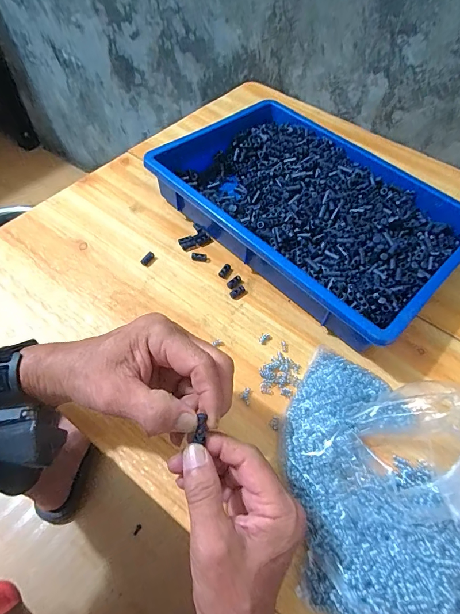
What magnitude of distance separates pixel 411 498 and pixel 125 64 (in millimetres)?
1065

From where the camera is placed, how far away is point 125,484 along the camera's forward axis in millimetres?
754

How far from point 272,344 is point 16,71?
140.8 cm

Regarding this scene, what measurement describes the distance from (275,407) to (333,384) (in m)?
0.060

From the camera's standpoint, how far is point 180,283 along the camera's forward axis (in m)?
0.424

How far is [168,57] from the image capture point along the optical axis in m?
0.816

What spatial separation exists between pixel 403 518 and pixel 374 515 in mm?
22

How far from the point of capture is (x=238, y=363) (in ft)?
1.198

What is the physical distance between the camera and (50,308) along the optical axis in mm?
402

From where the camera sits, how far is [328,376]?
341mm

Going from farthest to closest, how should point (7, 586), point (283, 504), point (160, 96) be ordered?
point (160, 96) > point (7, 586) > point (283, 504)

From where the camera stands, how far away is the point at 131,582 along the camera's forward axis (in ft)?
2.178

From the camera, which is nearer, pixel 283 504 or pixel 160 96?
pixel 283 504

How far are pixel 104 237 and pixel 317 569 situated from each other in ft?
1.368

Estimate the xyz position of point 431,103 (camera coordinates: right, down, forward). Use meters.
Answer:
(0.309, -0.309, 0.551)

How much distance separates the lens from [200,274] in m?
0.434

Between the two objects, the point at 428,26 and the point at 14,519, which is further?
the point at 14,519

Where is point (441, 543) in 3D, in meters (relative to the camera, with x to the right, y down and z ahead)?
(0.159, 0.177, 0.253)

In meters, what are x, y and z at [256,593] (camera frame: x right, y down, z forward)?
(0.016, 0.168, 0.199)

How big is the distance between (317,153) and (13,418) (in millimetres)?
472

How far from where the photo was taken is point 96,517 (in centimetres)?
72.7

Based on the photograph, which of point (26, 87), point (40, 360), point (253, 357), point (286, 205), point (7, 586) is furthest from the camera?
point (26, 87)

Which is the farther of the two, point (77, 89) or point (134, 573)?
point (77, 89)
